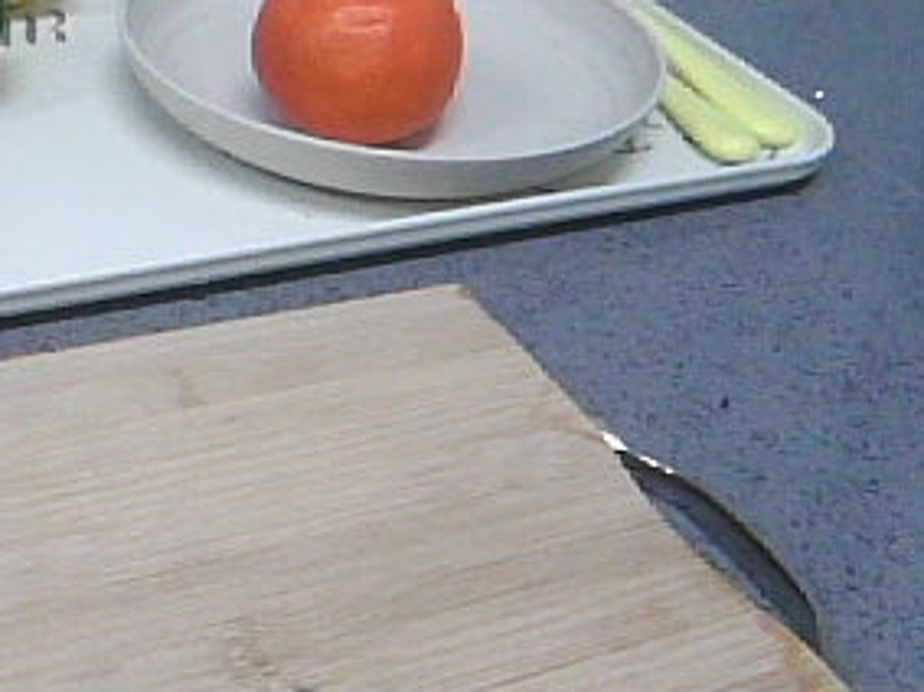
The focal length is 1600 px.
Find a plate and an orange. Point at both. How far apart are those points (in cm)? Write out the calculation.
Plate: at (559, 70), depth ≈ 62.9 cm
Orange: at (357, 34), depth ≈ 51.8 cm
Difference across the image ≈ 8.2 cm
Depth difference = 62.9 - 51.8 = 11.1 cm
Total distance = sqrt(difference across the image^2 + depth difference^2) = sqrt(8.2^2 + 11.1^2) = 13.8 cm
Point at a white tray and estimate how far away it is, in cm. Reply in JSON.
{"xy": [60, 197], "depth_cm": 51.4}
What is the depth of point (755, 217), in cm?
55.5
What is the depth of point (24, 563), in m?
0.36
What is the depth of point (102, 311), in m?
0.47
